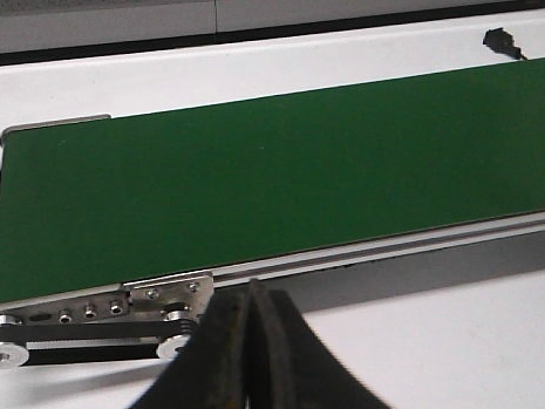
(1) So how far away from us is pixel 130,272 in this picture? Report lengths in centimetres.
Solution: 33.5 cm
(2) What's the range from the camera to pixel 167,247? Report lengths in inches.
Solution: 13.7 in
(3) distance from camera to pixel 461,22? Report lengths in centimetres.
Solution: 65.1 cm
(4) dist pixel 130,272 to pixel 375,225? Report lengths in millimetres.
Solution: 153 mm
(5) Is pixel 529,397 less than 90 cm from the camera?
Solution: Yes
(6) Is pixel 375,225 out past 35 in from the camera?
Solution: No
